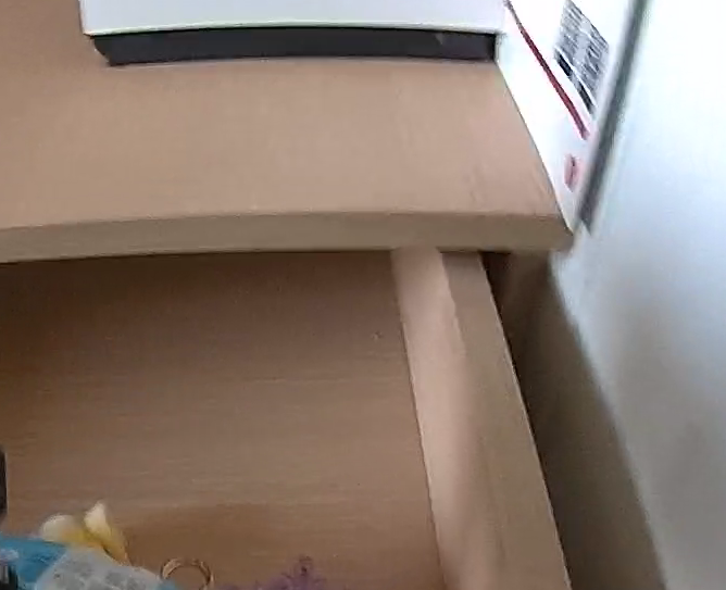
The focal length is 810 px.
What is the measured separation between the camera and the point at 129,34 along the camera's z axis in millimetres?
387

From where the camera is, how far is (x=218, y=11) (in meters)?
0.39

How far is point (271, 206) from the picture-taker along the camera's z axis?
1.030ft

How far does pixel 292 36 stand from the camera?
400 millimetres

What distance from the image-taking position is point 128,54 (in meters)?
0.40

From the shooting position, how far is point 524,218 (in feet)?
1.06
